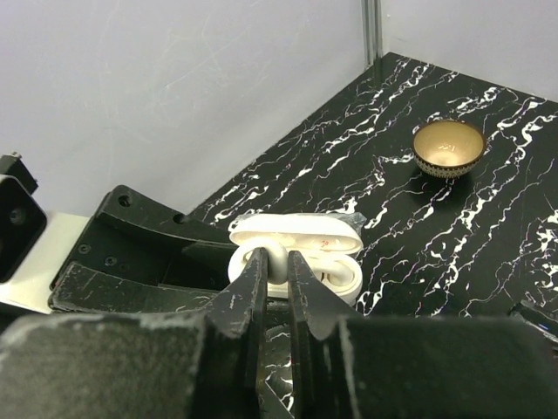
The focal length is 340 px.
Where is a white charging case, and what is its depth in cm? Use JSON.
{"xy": [324, 239], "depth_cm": 16.6}
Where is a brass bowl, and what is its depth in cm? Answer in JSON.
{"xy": [448, 147], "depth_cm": 58.6}
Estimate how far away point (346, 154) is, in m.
0.67
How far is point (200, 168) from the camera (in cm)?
69.9
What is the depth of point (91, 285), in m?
0.17
